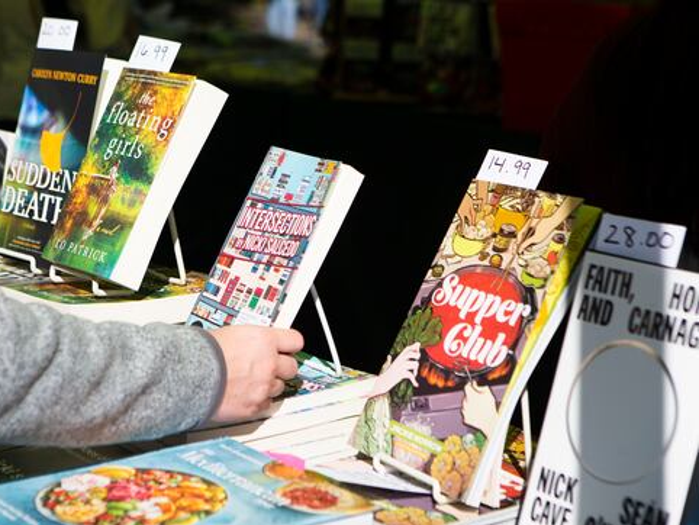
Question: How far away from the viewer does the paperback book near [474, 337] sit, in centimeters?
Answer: 135.5 centimeters

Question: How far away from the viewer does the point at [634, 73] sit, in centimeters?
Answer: 166.2 centimeters

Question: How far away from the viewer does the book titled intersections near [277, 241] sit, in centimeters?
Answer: 148.0 centimeters

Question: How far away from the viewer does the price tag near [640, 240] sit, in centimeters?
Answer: 128.1 centimeters

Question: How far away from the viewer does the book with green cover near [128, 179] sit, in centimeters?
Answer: 157.7 centimeters

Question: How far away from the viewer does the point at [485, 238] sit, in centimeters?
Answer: 139.0 centimeters

